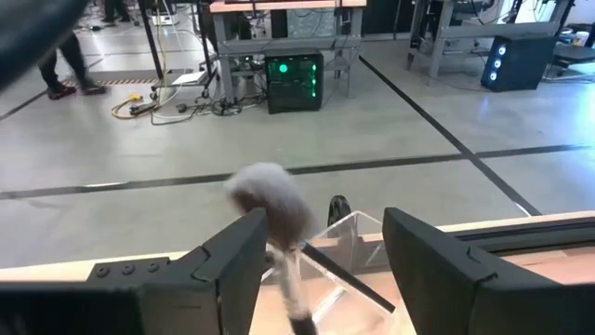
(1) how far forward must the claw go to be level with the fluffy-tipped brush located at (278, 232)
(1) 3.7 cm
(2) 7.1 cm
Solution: (1) 3.7 cm
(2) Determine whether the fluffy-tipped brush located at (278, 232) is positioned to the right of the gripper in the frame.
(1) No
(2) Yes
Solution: (1) No
